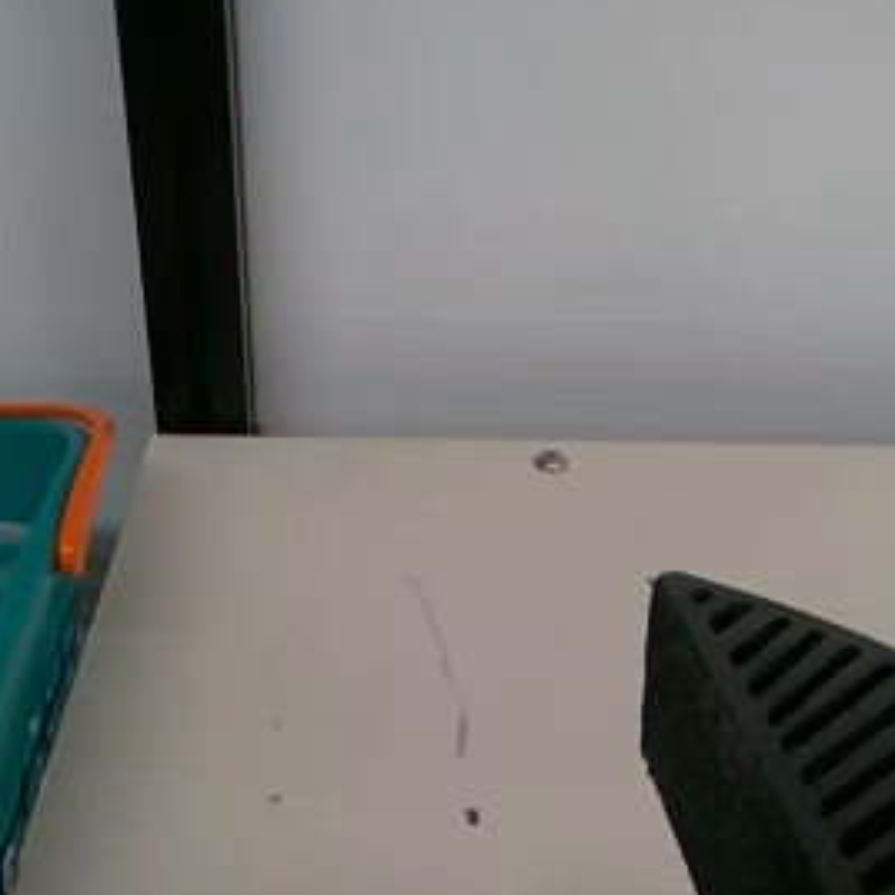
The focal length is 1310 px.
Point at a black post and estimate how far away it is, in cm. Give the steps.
Position in the image: (188, 158)
Edge pixels: (128, 131), (238, 124)
Apparent size = √((238 - 128)² + (131 - 124)²) = 110 px
Real size ≈ 4.2 cm
Depth = focal length × real size / apparent size = 1310 × 4.2 / 110 = 50.0 cm
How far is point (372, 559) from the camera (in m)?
0.499
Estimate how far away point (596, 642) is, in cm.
46.3
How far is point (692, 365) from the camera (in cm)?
59.1
